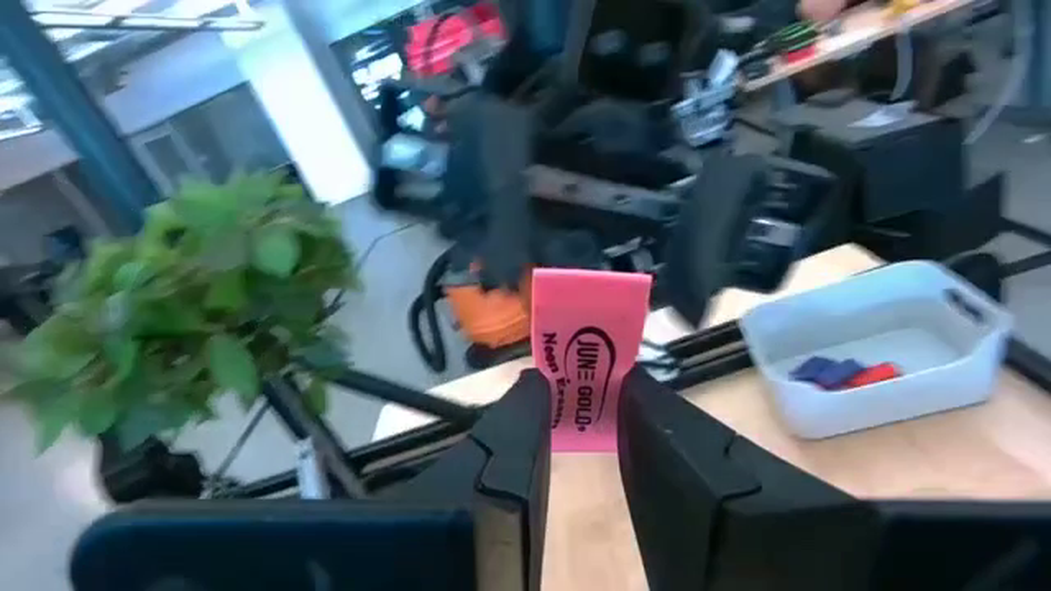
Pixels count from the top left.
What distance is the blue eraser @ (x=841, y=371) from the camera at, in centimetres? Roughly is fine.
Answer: 55 centimetres
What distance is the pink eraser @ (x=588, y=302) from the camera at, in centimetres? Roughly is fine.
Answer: 9 centimetres
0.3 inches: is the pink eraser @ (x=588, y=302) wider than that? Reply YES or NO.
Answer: YES
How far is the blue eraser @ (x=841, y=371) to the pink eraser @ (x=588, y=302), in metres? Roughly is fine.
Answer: 0.56 metres
